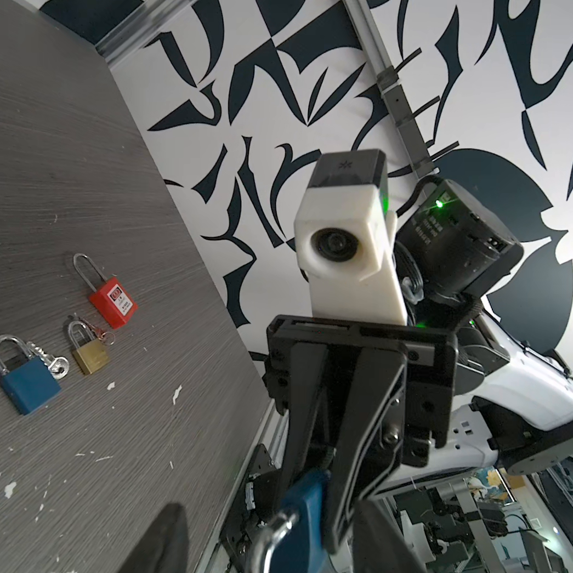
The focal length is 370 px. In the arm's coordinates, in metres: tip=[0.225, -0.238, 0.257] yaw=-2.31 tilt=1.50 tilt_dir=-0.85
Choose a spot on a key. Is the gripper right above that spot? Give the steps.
Key: at (57, 365)
Spot straight below the gripper: left of the picture
Error right in the picture ≈ 0.012 m
Error up in the picture ≈ 0.213 m
Picture right, in the arm's axes = (cos(yaw), sin(yaw)) = (cos(-2.31), sin(-2.31)) = (-0.674, -0.739)
Picture up, in the arm's axes = (-sin(yaw), cos(yaw)) = (0.739, -0.674)
Move = error right × picture right + error up × picture up = 0.012 × (-0.674, -0.739) + 0.213 × (0.739, -0.674) = (0.149, -0.152) m
New position = tip + move = (0.225, -0.238) + (0.149, -0.152) = (0.374, -0.390) m
Length of the move = √(0.149² + (-0.152)²) = 0.213 m
Lined up (within 0.02 m)? 0.213 ≥ 0.02, so no
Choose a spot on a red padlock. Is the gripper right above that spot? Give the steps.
Red padlock: at (113, 302)
Spot straight below the gripper: left of the picture
Error right in the picture ≈ 0.021 m
Error up in the picture ≈ 0.311 m
Picture right, in the arm's axes = (cos(yaw), sin(yaw)) = (cos(-2.31), sin(-2.31)) = (-0.674, -0.739)
Picture up, in the arm's axes = (-sin(yaw), cos(yaw)) = (0.739, -0.674)
Move = error right × picture right + error up × picture up = 0.021 × (-0.674, -0.739) + 0.311 × (0.739, -0.674) = (0.216, -0.225) m
New position = tip + move = (0.225, -0.238) + (0.216, -0.225) = (0.441, -0.463) m
Length of the move = √(0.216² + (-0.225)²) = 0.312 m
Lined up (within 0.02 m)? 0.312 ≥ 0.02, so no
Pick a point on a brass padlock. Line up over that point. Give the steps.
Brass padlock: at (89, 356)
Spot straight below the gripper: left of the picture
Error right in the picture ≈ 0.032 m
Error up in the picture ≈ 0.242 m
Picture right, in the arm's axes = (cos(yaw), sin(yaw)) = (cos(-2.31), sin(-2.31)) = (-0.674, -0.739)
Picture up, in the arm's axes = (-sin(yaw), cos(yaw)) = (0.739, -0.674)
Move = error right × picture right + error up × picture up = 0.032 × (-0.674, -0.739) + 0.242 × (0.739, -0.674) = (0.157, -0.187) m
New position = tip + move = (0.225, -0.238) + (0.157, -0.187) = (0.382, -0.425) m
Length of the move = √(0.157² + (-0.187)²) = 0.244 m
Already lined up (within 0.02 m)? 0.244 ≥ 0.02, so no
